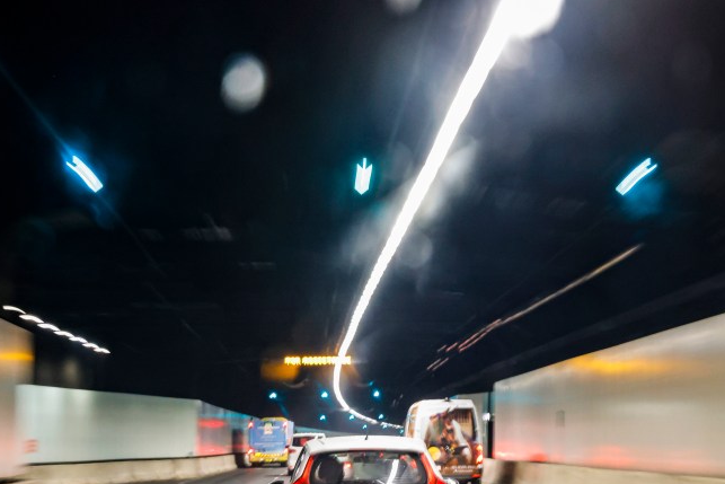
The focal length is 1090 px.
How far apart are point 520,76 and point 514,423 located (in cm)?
2820

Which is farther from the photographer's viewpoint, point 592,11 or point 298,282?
point 298,282

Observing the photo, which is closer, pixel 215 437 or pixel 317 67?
pixel 317 67

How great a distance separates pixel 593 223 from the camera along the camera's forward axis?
2305cm

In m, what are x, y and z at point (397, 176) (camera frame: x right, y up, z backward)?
(0.60, 1.12, -18.72)

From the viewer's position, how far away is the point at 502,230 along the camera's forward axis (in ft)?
78.0

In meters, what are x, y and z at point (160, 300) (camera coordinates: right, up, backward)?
(-6.15, -1.79, -33.35)

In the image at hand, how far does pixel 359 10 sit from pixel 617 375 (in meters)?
17.6

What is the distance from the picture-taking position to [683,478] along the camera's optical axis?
2075cm

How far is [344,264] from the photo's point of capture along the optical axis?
27060 millimetres

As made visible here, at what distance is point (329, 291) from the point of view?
3172 cm

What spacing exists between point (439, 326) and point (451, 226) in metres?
18.4

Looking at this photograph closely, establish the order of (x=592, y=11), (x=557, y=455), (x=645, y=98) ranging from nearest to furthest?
(x=592, y=11)
(x=645, y=98)
(x=557, y=455)

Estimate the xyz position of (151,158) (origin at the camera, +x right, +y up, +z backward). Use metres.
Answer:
(-3.32, 1.31, -17.24)

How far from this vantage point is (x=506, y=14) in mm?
11874

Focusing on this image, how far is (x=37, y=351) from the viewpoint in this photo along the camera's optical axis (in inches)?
1707

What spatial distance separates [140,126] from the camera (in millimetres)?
15516

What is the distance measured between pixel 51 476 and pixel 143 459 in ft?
27.6

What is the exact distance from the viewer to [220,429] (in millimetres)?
65946

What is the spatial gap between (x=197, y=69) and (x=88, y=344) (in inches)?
1349

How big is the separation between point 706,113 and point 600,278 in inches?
567

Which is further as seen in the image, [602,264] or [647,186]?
[602,264]

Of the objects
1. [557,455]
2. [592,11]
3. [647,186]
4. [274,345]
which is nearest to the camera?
[592,11]
